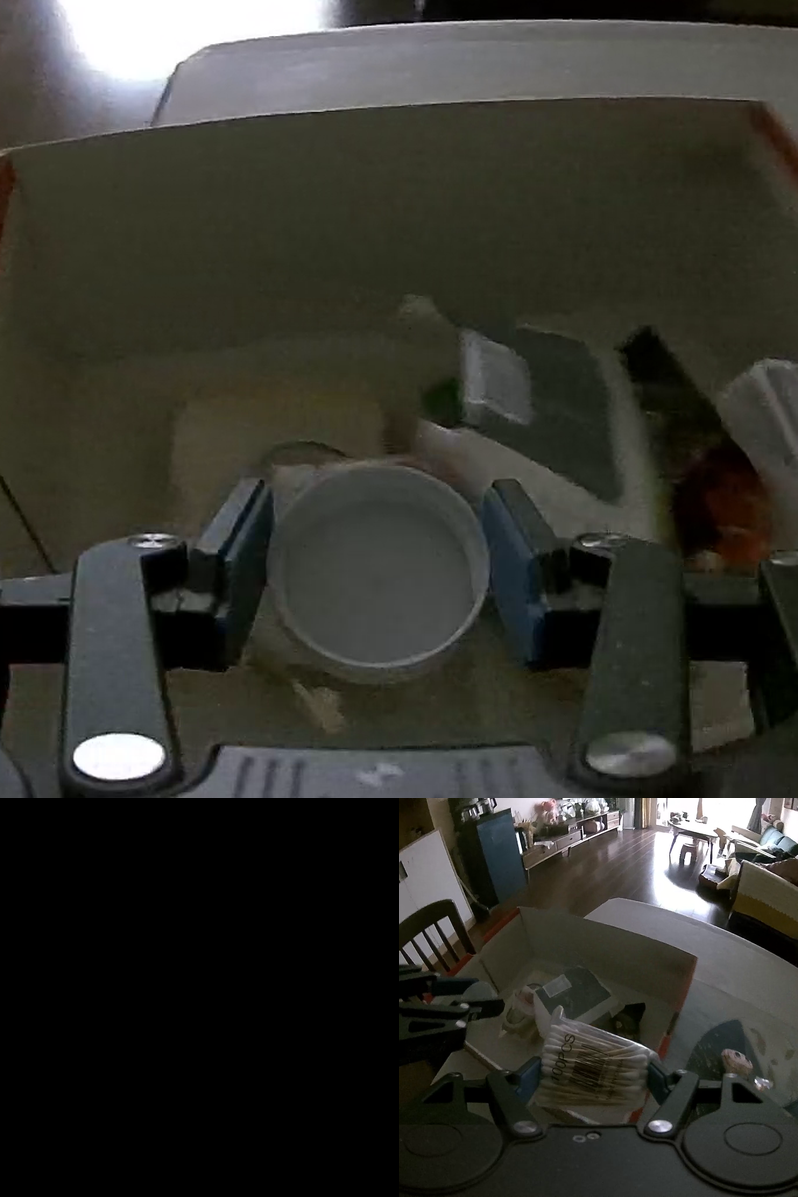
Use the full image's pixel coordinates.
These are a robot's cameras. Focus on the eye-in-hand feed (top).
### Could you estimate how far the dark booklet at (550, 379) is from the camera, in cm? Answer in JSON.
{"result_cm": 24.9}

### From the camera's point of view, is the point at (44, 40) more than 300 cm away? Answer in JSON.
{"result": false}

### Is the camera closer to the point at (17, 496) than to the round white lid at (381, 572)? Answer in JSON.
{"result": false}

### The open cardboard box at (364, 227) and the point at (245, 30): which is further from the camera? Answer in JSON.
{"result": "point at (245, 30)"}

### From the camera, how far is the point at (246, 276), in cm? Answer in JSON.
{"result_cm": 32.1}

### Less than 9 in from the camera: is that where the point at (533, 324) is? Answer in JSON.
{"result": false}

